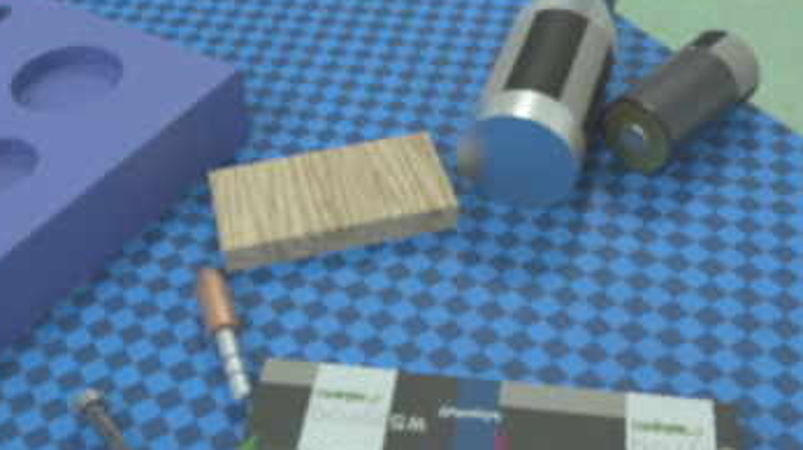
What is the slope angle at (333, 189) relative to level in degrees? 0°
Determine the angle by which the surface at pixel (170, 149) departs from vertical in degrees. 0°
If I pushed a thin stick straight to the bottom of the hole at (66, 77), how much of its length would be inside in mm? 10 mm
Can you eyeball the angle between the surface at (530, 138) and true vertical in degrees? 0°
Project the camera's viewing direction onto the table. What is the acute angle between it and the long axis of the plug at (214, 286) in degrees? 17°
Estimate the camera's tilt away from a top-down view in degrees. 47°
